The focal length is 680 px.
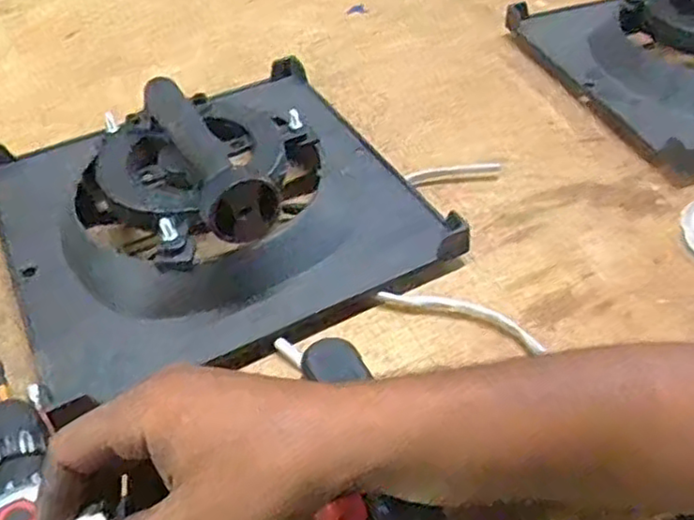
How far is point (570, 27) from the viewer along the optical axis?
0.675m

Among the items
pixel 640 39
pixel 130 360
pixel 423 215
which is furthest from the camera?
pixel 640 39

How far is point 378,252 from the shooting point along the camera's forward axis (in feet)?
1.606

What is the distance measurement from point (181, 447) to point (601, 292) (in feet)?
1.083

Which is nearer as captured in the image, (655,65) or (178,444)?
(178,444)

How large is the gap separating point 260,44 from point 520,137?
0.305 metres

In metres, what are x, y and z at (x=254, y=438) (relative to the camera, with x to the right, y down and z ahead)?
(-0.034, 0.067, 0.256)

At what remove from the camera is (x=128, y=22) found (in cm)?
82.5

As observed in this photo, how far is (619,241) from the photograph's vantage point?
0.510 metres

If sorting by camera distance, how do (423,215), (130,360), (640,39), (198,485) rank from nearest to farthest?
(198,485) < (130,360) < (423,215) < (640,39)

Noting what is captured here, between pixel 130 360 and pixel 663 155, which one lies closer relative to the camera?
pixel 130 360

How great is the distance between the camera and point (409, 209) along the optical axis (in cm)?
51.7

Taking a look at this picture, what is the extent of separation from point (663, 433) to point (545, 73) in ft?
1.533

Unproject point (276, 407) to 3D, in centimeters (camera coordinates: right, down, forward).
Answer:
(-2.7, 5.7, 26.3)

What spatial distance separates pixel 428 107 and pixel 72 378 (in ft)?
1.346

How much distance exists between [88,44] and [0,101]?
128 millimetres

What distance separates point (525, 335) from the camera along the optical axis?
0.439 metres

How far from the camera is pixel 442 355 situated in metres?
0.445

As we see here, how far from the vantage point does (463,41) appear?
0.735m

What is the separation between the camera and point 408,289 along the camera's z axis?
0.482 meters

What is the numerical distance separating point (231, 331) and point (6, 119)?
39.2 centimetres

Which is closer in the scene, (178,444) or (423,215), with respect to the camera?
(178,444)

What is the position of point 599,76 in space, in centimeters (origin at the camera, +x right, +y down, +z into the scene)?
(25.1, -18.2, 65.7)
